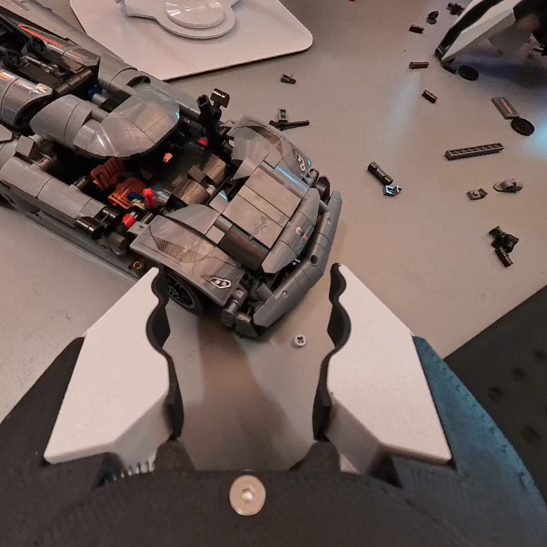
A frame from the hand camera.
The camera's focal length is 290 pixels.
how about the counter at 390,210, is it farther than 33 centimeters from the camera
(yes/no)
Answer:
no
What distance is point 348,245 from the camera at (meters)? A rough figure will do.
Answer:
0.23 meters
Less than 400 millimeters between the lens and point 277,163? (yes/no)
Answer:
yes
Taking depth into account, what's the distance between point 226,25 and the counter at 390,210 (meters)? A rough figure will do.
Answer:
0.27 meters
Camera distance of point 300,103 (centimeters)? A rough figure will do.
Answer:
30 centimeters
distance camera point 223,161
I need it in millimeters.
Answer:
178 millimeters
